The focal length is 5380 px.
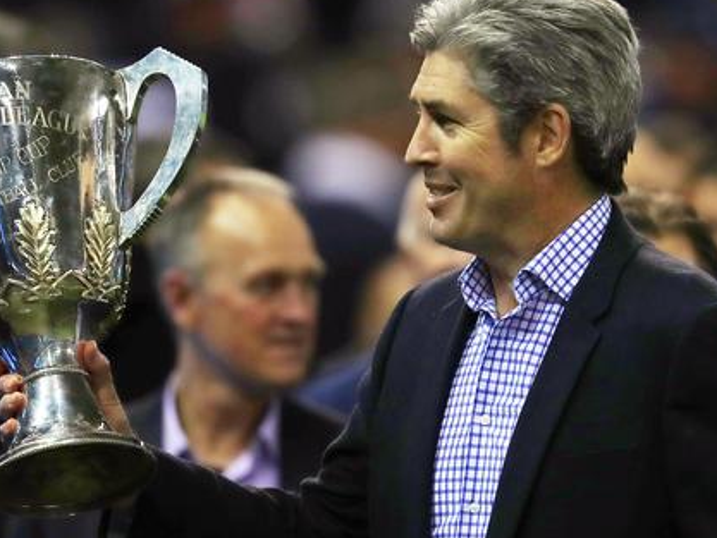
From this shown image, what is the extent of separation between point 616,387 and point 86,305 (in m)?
0.88

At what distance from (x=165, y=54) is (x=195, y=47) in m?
19.7

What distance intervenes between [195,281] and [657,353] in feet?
17.8

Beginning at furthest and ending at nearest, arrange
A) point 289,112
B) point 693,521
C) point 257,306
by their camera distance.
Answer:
point 289,112, point 257,306, point 693,521

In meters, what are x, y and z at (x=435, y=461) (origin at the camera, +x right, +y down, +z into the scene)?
(0.13, 0.32, 8.93)

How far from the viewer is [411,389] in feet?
30.2

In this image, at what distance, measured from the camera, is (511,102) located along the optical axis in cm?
881

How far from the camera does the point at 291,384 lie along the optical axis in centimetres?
1345

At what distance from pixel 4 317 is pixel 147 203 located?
30cm

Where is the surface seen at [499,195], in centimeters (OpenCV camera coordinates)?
(23, -12, 888)

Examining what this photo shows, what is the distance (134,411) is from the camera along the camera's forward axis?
13490mm

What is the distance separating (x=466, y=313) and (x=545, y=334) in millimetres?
323

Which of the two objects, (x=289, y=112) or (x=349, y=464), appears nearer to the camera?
(x=349, y=464)

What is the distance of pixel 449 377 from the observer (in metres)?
9.06

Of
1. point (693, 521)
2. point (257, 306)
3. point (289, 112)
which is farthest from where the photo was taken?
point (289, 112)

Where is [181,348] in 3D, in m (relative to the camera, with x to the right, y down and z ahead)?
(-0.45, 0.20, 13.83)

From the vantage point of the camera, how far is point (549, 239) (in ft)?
29.3

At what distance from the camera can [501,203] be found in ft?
29.2

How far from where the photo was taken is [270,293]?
13.8 metres

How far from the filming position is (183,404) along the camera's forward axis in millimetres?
13553

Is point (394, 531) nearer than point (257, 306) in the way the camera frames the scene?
Yes

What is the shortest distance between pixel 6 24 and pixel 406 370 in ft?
19.5
